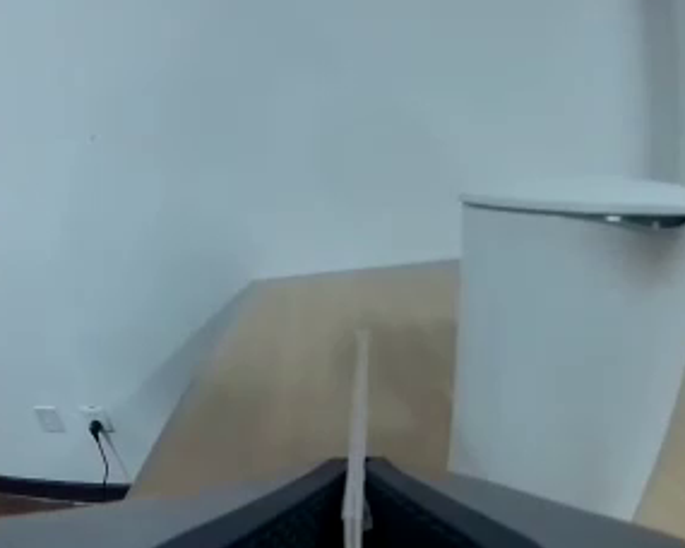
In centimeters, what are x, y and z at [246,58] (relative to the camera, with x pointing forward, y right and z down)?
(73.5, -21.6, -48.0)

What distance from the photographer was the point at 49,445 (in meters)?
0.983

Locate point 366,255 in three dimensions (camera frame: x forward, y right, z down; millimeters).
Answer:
(863, 57, -43)

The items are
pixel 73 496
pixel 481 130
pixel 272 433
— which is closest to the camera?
pixel 272 433

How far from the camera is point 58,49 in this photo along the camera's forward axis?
2.276ft

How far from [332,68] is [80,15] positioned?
0.650m

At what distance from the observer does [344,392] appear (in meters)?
0.406

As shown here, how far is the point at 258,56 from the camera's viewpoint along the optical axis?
73.5 cm

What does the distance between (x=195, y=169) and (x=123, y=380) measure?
62.6 centimetres

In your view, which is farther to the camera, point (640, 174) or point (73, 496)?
point (73, 496)

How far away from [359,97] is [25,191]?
2.909 feet

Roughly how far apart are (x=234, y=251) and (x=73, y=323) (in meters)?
0.523

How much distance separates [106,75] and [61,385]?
0.879 m

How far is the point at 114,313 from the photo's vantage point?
87.3 cm

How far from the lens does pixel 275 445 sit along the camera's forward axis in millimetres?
330

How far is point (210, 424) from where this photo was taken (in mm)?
373

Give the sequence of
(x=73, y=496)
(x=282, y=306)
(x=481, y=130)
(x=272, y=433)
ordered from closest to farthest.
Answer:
(x=272, y=433)
(x=282, y=306)
(x=481, y=130)
(x=73, y=496)

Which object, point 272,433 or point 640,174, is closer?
point 272,433

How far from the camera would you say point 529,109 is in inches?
30.92

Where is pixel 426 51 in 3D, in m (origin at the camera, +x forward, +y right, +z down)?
(0.745, 0.188, -0.509)

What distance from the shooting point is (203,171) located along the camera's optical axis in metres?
0.795

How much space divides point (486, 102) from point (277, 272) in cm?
64.4
